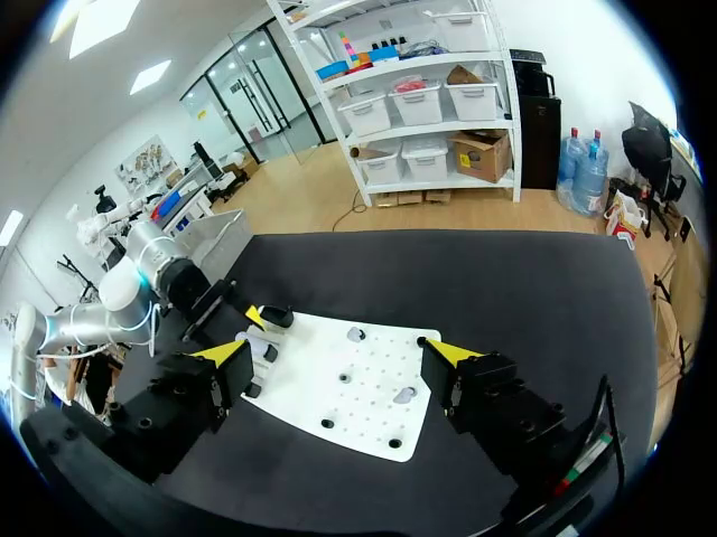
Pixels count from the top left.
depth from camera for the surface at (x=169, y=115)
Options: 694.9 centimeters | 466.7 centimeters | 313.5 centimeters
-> 313.5 centimeters
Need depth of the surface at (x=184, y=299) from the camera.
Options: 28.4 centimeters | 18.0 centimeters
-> 28.4 centimeters
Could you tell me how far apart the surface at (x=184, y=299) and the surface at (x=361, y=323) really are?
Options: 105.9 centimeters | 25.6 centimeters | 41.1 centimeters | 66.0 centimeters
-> 25.6 centimeters
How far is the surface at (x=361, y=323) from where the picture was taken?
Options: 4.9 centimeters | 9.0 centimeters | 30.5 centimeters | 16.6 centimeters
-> 30.5 centimeters
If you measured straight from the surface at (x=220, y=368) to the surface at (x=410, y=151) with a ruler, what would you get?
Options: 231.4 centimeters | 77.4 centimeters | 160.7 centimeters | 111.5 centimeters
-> 160.7 centimeters
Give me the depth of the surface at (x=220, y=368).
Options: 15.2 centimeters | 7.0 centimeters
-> 7.0 centimeters
